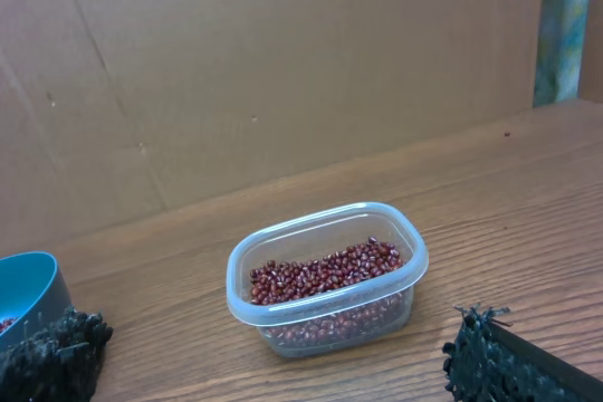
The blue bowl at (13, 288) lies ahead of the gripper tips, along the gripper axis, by 9.1 inches.
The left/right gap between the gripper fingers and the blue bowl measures 11.2 inches left.
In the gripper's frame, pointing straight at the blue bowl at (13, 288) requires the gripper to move down.
